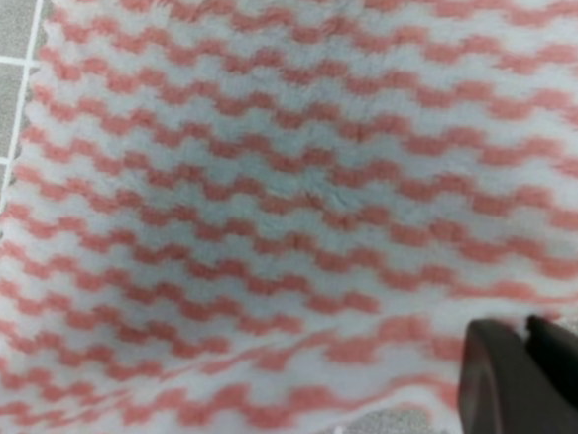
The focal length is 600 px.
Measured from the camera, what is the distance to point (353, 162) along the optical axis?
0.648ft

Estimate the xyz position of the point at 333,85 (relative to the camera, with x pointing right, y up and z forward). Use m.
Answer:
(0.015, 0.043, 0.200)

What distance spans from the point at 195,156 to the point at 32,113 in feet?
0.23

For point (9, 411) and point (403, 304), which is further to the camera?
point (9, 411)

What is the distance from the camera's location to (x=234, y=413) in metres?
0.17

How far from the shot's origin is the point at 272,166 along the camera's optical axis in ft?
0.67

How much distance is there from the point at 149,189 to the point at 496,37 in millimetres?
124

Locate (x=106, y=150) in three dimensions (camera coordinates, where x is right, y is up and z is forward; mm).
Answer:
(-66, 24, 219)

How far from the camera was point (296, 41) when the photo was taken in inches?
8.02

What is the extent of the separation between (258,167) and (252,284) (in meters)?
0.04

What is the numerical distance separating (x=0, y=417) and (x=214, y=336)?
9.2cm

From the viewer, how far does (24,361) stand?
223 millimetres

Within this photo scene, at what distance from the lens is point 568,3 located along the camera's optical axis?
18.5 centimetres

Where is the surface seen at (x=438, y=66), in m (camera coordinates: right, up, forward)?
(0.047, 0.047, 0.193)

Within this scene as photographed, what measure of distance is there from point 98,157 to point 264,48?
0.235 ft

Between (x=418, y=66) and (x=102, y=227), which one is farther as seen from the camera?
(x=102, y=227)

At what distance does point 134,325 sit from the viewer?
213 millimetres

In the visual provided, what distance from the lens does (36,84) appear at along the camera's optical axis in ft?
0.75

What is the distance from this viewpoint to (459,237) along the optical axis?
18.9 centimetres

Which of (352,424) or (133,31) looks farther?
(133,31)

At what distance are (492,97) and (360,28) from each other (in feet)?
0.15
